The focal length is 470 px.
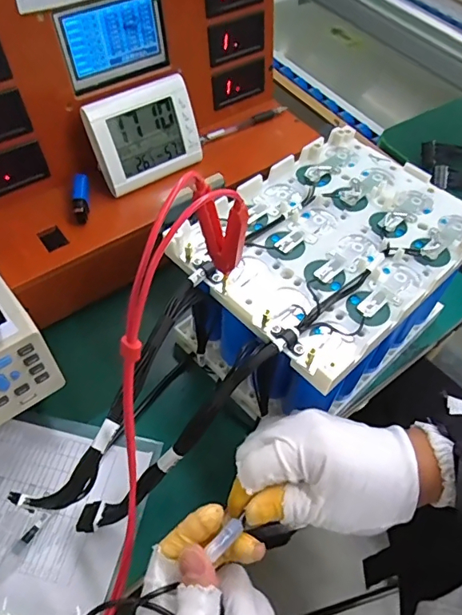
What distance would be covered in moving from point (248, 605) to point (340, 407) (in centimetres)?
20.0

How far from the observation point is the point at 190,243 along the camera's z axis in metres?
0.370

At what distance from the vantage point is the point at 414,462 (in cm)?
30.1

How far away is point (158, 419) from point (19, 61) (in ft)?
1.142

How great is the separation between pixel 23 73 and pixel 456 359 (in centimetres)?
88.1

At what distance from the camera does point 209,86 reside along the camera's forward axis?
55.1 cm

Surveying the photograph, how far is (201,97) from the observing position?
22.20 inches

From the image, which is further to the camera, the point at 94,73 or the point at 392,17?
the point at 392,17

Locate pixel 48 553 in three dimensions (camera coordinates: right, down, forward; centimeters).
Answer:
(-14.9, 20.1, 38.7)

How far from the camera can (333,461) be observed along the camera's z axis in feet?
0.936

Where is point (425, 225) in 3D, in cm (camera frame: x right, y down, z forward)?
(16.9, -7.1, 41.2)

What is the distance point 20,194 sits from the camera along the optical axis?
0.483 m

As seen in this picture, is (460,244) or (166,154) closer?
(460,244)

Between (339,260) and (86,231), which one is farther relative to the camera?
(86,231)

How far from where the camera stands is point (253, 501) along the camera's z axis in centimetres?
29.3

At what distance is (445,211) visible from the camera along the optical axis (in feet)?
1.388

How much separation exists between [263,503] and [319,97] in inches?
26.55

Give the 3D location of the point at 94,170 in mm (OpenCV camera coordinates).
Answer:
(-144, -144, 500)

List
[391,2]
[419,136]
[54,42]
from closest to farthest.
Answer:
[54,42] → [419,136] → [391,2]

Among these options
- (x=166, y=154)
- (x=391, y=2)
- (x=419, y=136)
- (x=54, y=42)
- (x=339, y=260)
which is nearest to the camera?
(x=339, y=260)

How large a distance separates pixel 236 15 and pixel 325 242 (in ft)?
0.974

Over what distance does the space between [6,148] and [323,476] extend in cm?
40.9

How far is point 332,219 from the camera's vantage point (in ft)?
1.347
